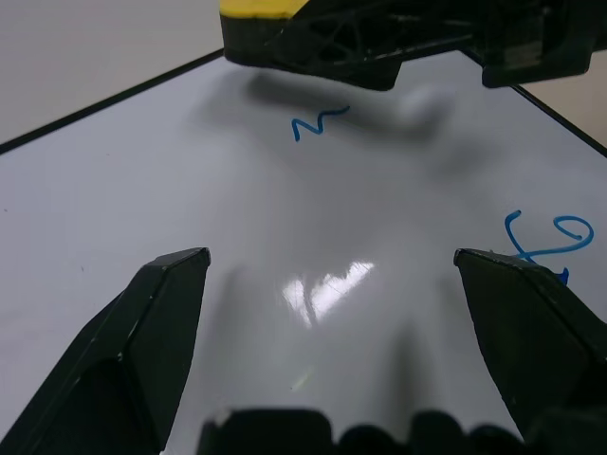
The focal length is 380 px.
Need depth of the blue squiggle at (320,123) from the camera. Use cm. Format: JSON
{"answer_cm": 17.3}

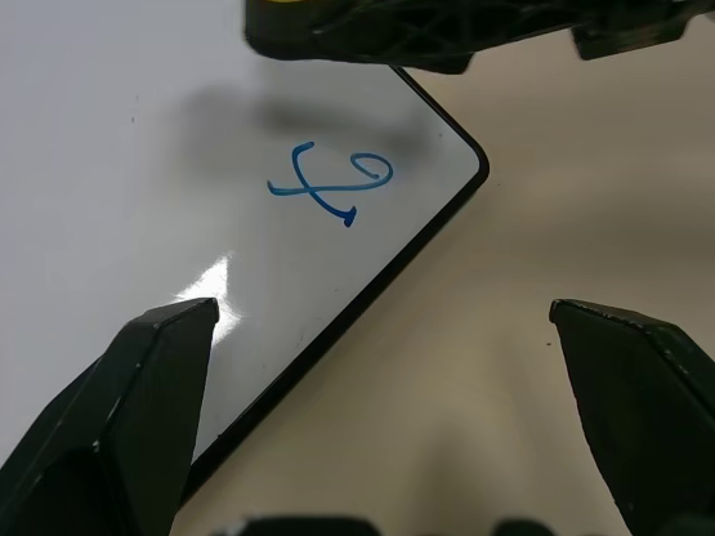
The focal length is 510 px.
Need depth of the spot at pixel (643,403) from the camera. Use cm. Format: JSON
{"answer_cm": 7.4}

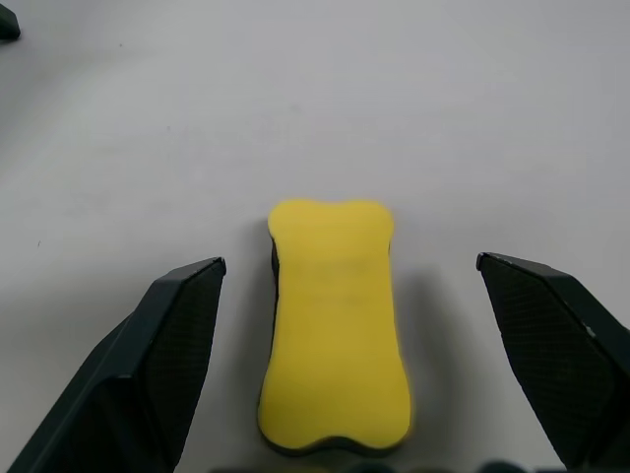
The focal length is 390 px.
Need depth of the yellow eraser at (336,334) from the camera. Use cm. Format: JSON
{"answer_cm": 9.9}

